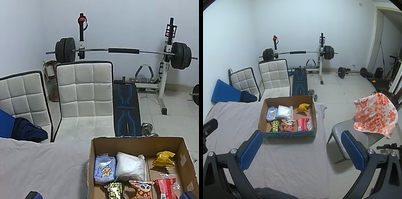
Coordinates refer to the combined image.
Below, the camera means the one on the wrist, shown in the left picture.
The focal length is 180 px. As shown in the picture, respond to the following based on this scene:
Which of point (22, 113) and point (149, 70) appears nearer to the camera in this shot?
point (22, 113)

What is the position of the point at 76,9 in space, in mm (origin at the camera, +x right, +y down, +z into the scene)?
(-290, -1124, 2023)

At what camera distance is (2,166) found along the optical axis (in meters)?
0.661

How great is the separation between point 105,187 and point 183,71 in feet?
7.570

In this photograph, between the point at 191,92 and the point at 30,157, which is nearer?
the point at 30,157

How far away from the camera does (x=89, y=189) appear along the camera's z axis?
476mm

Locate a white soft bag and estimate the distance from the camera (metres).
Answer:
(131, 167), 0.579 metres

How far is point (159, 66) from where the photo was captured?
2.334 m

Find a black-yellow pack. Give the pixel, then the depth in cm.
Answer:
(116, 194), 52.5 cm

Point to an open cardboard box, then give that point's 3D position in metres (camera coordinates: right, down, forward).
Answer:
(192, 171), at (0.306, 0.223, 0.503)

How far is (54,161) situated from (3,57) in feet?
3.516

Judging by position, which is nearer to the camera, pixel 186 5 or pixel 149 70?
pixel 186 5

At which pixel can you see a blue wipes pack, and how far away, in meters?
(105, 170), 0.601 meters

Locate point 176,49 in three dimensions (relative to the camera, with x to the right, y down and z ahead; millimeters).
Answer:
(842, -598, 1866)

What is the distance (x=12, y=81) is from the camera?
119.0cm

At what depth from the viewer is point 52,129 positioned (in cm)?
133.3

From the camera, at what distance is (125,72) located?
243.0 cm

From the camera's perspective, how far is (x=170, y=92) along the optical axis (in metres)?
2.521

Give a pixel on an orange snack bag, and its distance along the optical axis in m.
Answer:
(141, 192), 0.503 m

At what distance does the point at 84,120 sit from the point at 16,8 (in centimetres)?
122.4

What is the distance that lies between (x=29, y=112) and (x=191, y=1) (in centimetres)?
221.0

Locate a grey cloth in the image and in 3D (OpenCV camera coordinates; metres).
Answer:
(5, 177), at (-0.388, 0.293, 0.616)

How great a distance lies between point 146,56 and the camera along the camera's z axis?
2285 millimetres
